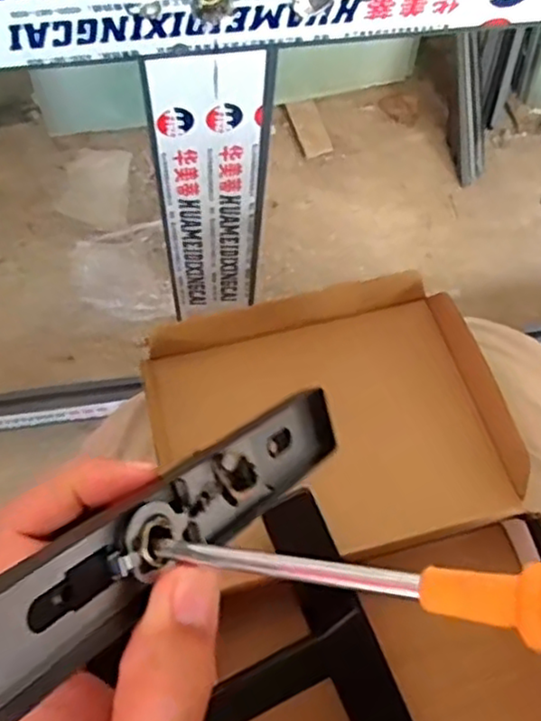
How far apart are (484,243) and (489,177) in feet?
0.377

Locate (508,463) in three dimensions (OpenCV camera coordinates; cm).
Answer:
(13.3, 5.7, 38.5)

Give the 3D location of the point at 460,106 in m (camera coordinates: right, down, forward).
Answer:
(0.297, -0.399, 1.059)

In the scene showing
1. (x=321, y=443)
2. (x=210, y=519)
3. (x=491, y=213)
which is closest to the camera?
(x=210, y=519)

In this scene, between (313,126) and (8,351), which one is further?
(313,126)

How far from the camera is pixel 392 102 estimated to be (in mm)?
1141

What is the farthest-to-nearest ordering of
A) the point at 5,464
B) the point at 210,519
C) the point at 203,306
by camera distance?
the point at 5,464 > the point at 203,306 > the point at 210,519

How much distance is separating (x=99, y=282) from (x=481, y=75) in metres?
0.657

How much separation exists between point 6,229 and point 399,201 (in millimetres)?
613

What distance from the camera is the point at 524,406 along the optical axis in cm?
41.5

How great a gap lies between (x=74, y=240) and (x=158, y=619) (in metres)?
0.914

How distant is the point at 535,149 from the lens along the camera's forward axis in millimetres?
1131

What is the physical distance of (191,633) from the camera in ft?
0.649

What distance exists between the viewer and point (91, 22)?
326mm

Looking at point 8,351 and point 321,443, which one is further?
point 8,351

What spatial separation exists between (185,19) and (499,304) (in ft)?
2.510

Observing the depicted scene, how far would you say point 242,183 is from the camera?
0.472 metres

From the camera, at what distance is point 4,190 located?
1050mm

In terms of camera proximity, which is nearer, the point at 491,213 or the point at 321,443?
the point at 321,443

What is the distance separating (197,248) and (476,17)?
0.267 m

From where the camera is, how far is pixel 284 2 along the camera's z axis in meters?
0.333

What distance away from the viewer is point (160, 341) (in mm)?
411

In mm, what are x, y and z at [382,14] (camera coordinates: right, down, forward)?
(58, -181, 350)
